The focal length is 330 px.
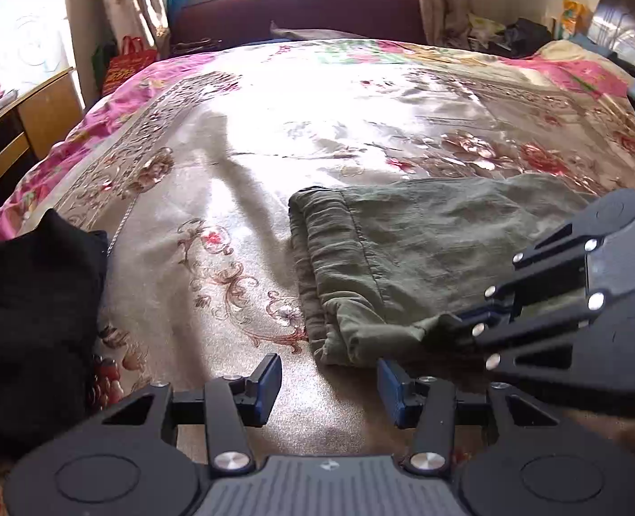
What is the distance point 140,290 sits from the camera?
261mm

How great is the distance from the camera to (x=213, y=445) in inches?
2.49

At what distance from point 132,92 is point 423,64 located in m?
0.80

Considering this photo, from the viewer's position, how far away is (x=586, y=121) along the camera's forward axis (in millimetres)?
584

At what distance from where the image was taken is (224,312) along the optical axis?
229 mm

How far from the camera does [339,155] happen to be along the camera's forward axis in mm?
373

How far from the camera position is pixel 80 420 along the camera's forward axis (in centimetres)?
17.1

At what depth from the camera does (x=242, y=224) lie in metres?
0.30

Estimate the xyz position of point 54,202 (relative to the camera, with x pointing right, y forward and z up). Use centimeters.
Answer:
(-39.5, 38.4, 9.2)

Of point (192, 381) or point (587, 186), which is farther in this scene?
point (587, 186)

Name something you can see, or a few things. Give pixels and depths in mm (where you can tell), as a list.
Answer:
- dark red headboard (299, 14): 1676 mm
- black garment (26, 314)

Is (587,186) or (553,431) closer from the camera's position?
(553,431)

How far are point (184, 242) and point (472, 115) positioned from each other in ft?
1.68

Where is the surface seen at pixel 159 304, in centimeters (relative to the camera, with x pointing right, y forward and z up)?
(-12.9, 24.9, -3.6)

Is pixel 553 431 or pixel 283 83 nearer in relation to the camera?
pixel 553 431

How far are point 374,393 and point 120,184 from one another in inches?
15.74

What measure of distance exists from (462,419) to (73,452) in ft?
0.34

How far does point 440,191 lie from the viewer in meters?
0.30
